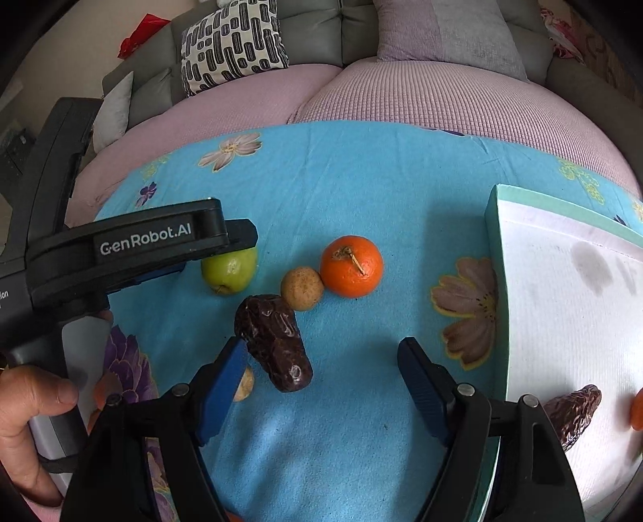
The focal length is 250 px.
**After a horizontal mirror of the image, is the green fruit near (229, 269) found to the left or right of the tangerine near (352, 266)? Answer in JSON.**
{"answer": "right"}

**If the robot must leave behind whichever item appears nearer the top of the photo, which of the date or the tangerine near (352, 266) does it take? Answer in JSON.**
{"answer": "the date"}

